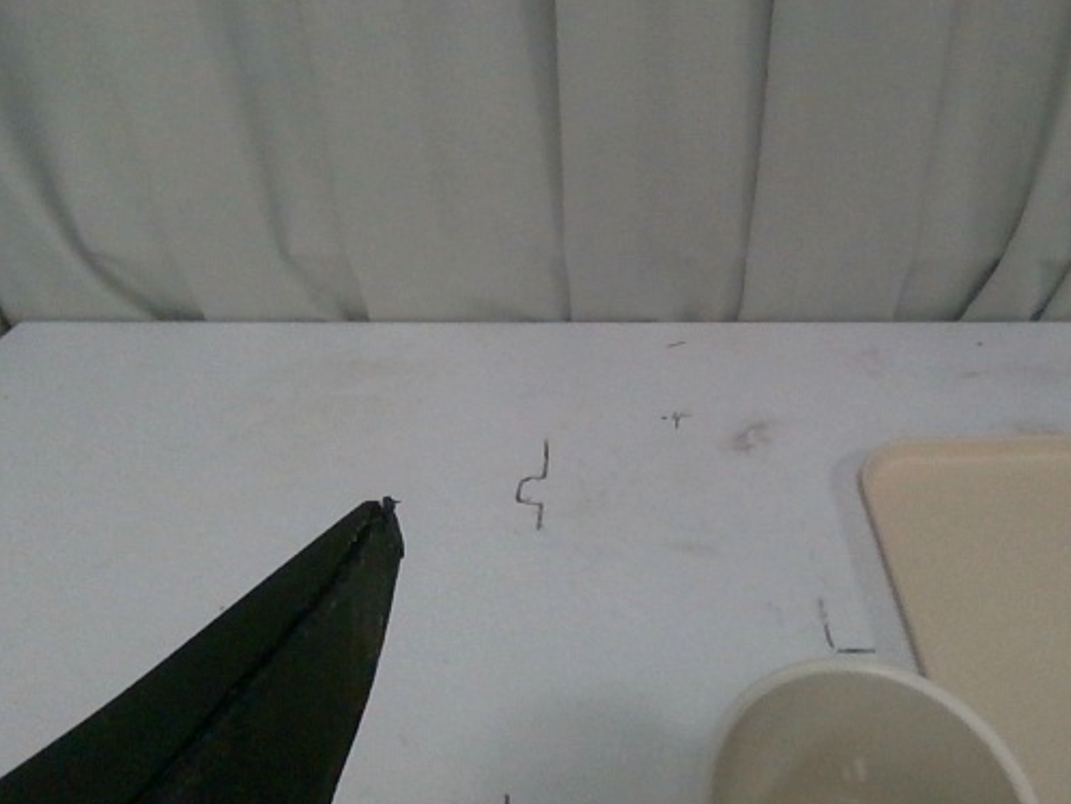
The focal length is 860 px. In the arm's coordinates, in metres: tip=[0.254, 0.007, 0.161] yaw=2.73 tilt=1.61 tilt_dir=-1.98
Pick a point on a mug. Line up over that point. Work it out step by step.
Mug: pixel (867, 744)
Going straight down, the gripper lands: below the picture
Offset right in the picture ≈ 0.068 m
Offset up in the picture ≈ 0.104 m
Picture right, in the arm's axes = (cos(yaw), sin(yaw)) = (cos(2.73), sin(2.73)) = (-0.916, 0.400)
Picture up, in the arm's axes = (-sin(yaw), cos(yaw)) = (-0.400, -0.916)
Move = offset right * picture right + offset up * picture up = 0.068 * (-0.916, 0.400) + 0.104 * (-0.400, -0.916) = (-0.104, -0.068) m
Goal = tip + move = (0.254, 0.007) + (-0.104, -0.068) = (0.150, -0.061) m
Length of the move = sqrt((-0.104)^2 + (-0.068)^2) = 0.124 m
Lined up already (within 0.02 m)? 0.124 >= 0.02, so no
